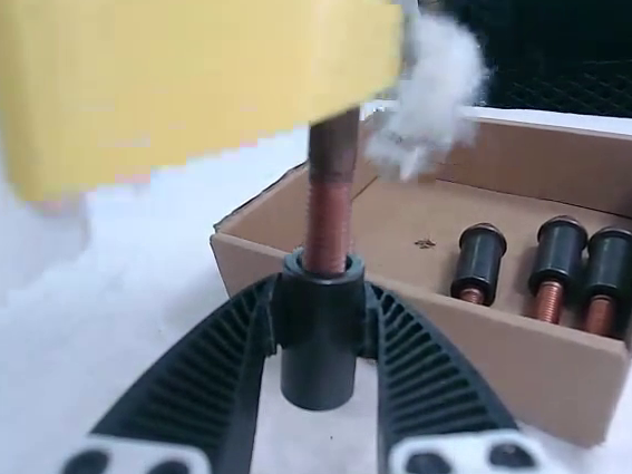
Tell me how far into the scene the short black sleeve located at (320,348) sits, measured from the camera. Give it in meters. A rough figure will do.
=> Depth: 0.12 meters.
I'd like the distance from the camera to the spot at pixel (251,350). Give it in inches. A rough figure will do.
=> I'd say 4 inches.
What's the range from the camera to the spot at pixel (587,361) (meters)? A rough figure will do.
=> Somewhere near 0.14 meters.
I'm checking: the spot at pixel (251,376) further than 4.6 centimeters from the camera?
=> yep
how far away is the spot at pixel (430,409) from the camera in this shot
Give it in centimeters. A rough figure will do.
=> Approximately 9 centimeters.
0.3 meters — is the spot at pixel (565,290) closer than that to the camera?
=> yep
